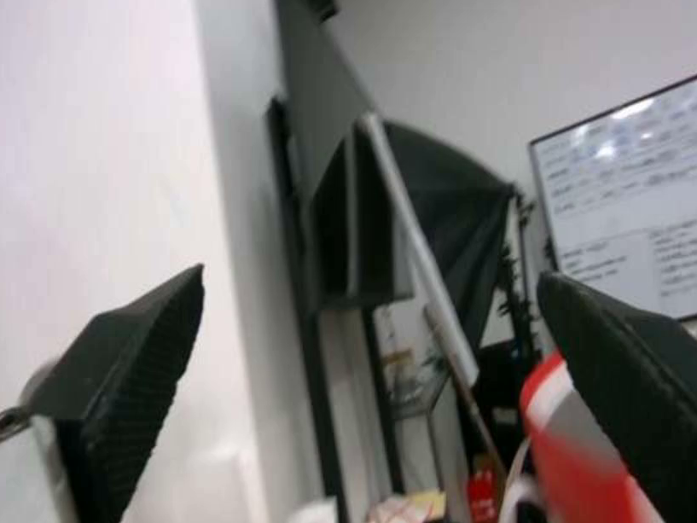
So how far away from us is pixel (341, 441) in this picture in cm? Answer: 110 cm
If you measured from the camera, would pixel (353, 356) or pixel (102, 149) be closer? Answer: pixel (102, 149)
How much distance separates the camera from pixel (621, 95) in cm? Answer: 227 cm
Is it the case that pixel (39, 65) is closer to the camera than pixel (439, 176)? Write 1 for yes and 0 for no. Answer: 1
